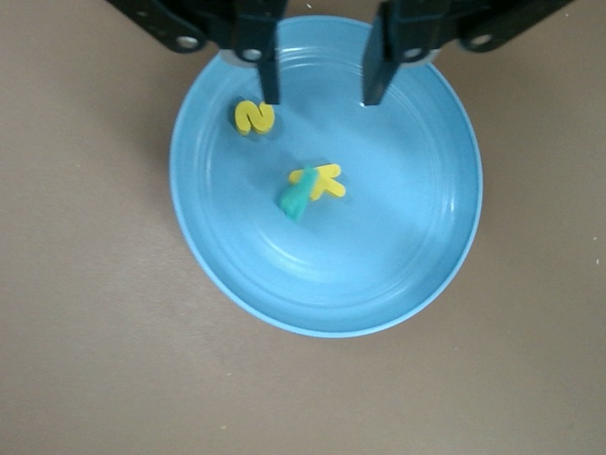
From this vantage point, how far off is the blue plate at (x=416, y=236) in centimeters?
24.0 centimeters
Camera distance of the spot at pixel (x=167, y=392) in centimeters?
21.4 centimeters
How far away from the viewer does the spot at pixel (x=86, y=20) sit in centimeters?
22.4 centimeters
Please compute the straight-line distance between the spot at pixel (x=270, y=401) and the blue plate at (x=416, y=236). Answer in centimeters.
13.9 centimeters
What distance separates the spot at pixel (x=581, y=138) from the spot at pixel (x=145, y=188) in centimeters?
32.9 centimeters
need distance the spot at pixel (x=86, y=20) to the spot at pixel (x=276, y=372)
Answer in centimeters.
24.7 centimeters
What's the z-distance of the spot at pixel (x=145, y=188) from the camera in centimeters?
22.2 centimeters
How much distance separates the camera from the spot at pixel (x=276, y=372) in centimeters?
22.7 centimeters
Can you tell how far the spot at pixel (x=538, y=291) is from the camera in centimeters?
27.0 centimeters
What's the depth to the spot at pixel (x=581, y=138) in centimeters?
29.1 centimeters
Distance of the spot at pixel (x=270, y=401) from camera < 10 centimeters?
no
